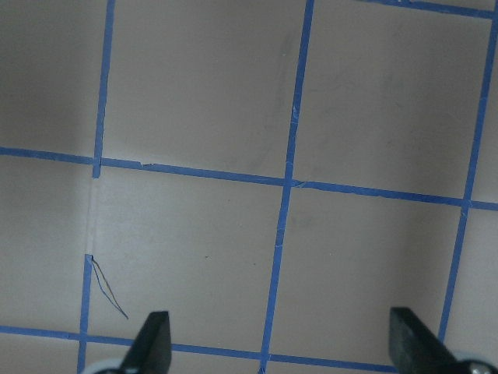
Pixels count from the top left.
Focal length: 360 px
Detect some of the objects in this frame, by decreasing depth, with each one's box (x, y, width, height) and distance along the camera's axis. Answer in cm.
thin blue tape strand: [87, 335, 174, 25]; 49.2 cm
thin blue tape strand: [0, 326, 79, 14]; 48.6 cm
thin blue tape strand: [77, 254, 16, 119]; 47.7 cm
thin blue tape strand: [0, 147, 93, 17]; 46.1 cm

